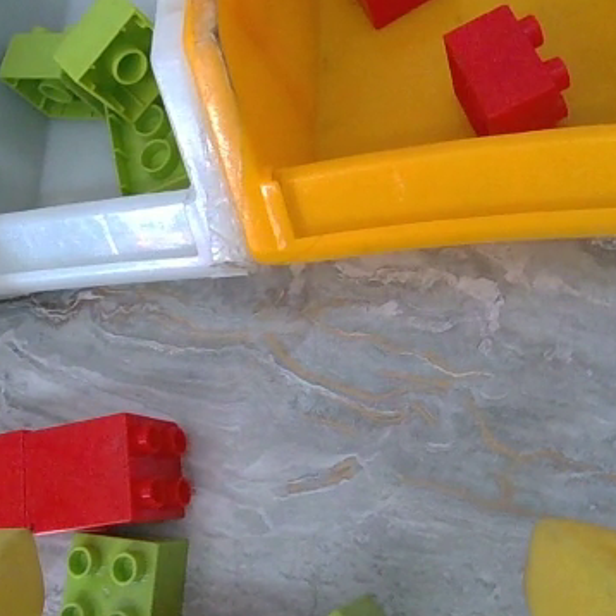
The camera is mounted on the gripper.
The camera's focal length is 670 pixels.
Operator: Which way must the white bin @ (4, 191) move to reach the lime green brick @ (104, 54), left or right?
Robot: right
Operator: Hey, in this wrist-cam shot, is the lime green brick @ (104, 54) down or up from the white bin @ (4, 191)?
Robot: up
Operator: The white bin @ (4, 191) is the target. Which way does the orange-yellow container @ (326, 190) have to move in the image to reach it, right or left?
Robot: left
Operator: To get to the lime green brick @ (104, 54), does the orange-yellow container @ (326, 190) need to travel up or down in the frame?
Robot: up
